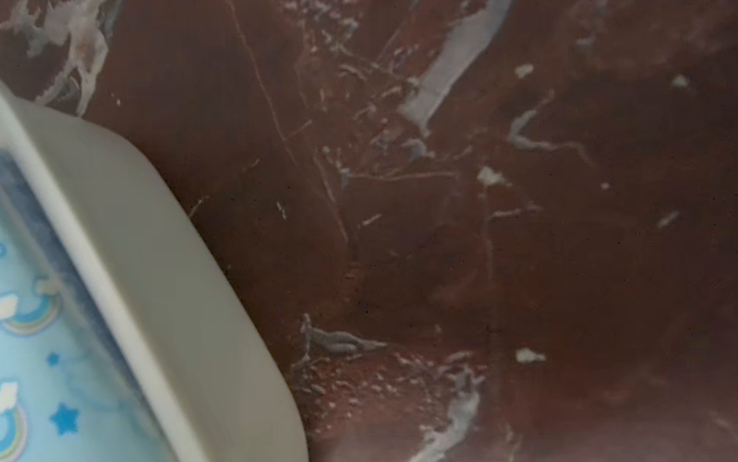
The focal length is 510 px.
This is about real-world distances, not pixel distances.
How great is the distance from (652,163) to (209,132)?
0.352 ft

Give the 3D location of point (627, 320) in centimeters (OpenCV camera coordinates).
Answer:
(5.3, 1.9, 12.7)

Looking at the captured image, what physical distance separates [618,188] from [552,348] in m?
0.035

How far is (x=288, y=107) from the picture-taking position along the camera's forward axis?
143 millimetres

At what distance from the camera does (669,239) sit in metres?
0.126

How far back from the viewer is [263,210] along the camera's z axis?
0.145 metres

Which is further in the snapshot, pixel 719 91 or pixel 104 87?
pixel 104 87

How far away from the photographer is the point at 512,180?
0.132m

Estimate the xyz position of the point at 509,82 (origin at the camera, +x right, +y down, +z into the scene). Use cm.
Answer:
(2.9, -3.0, 13.2)

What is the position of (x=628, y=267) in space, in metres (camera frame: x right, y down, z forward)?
(0.053, 0.008, 0.127)

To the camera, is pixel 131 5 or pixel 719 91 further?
pixel 131 5

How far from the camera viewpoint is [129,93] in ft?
0.507

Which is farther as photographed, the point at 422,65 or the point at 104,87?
the point at 104,87

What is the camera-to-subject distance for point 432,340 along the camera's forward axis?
0.136m

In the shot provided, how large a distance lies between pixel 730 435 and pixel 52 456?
5.27 inches

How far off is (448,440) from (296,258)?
5.9 centimetres

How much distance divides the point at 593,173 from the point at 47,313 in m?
0.115

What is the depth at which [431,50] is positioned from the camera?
135 millimetres

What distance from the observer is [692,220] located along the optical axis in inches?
4.91

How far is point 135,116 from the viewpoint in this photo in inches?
6.09
